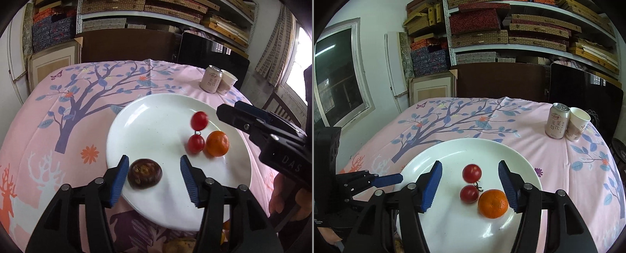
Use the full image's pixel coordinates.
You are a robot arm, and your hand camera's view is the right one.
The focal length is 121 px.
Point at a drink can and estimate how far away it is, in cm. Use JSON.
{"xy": [557, 123], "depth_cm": 26.0}
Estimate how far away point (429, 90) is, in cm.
120.1
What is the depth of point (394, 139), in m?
0.357
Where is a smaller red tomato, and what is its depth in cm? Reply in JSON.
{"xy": [469, 194], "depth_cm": 16.8}
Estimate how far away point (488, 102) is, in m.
0.482
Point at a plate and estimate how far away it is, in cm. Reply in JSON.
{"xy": [450, 224], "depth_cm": 14.8}
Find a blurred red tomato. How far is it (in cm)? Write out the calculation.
Location: (471, 173)
Endpoints: (462, 173), (482, 173)
Size in the image = 482 − 462 = 20 px
True size ≈ 2.9 cm
Distance = focal length × true size / size in the image = 121 × 2.9 / 20 = 17.5 cm
